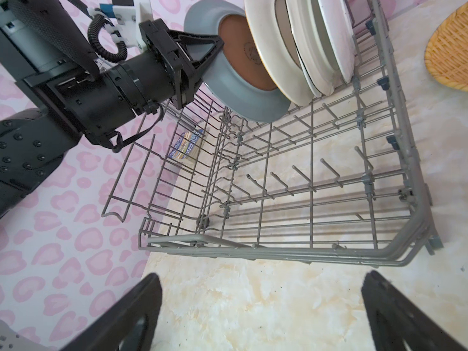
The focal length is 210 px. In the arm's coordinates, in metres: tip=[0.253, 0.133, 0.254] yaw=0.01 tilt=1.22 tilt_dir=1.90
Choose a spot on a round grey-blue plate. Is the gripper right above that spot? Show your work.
Round grey-blue plate: at (237, 97)
Spot straight below the gripper: (395, 310)
Gap right in the picture: about -0.081 m
Gap up in the picture: about 0.252 m
Picture right, in the arm's axes = (cos(yaw), sin(yaw)) = (cos(0.01), sin(0.01)) = (1.000, 0.010)
Picture up, in the arm's axes = (-sin(yaw), cos(yaw)) = (-0.010, 1.000)
Move = gap right * picture right + gap up * picture up = -0.081 * (1.000, 0.010) + 0.252 * (-0.010, 1.000) = (-0.084, 0.251) m
Goal = tip + move = (0.253, 0.133) + (-0.084, 0.251) = (0.169, 0.384) m
Length of the move = sqrt((-0.084)^2 + 0.251^2) = 0.265 m
Lined up (within 0.02 m)? 0.265 >= 0.02, so no
